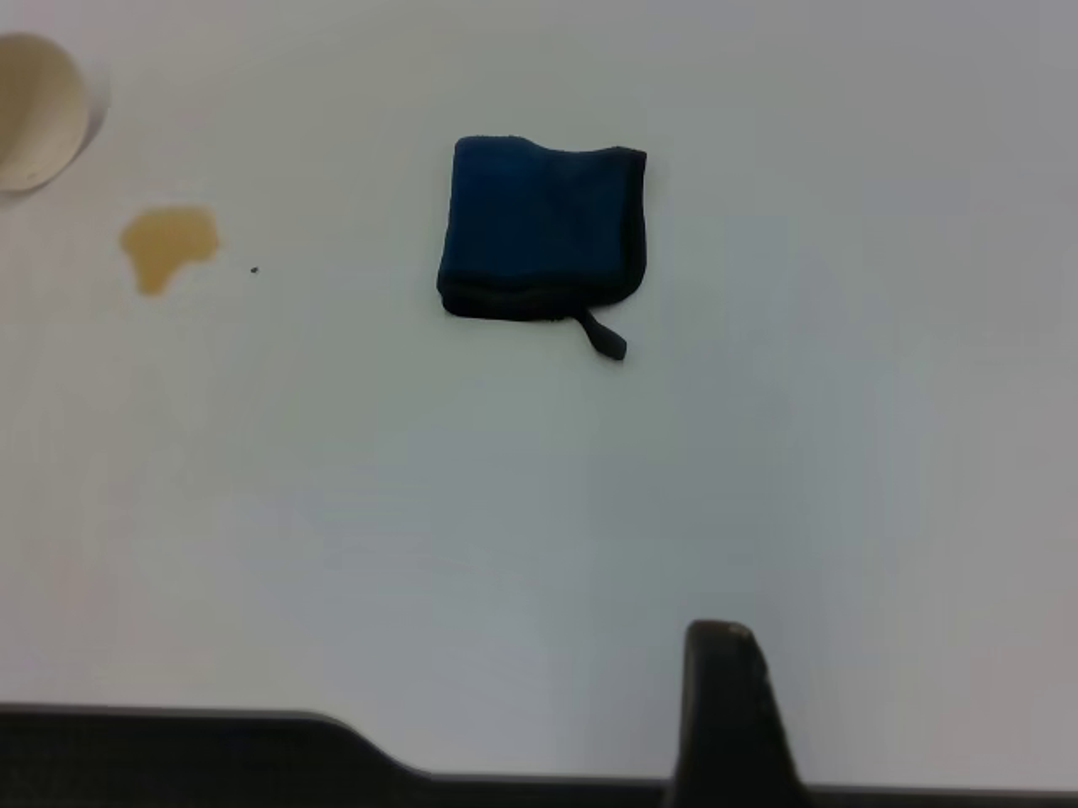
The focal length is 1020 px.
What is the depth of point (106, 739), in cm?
45.1
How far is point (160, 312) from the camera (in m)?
0.56
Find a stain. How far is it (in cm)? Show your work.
Location: (165, 239)
Edge pixels: (134, 266), (209, 212)
Apparent size = √((209 - 134)² + (266 - 212)²) = 92 px
Physical size ≈ 5.2 cm
Distance from the camera = focal length · physical size / apparent size = 1020 · 5.2 / 92 = 57.7 cm
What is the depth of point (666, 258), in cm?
57.1
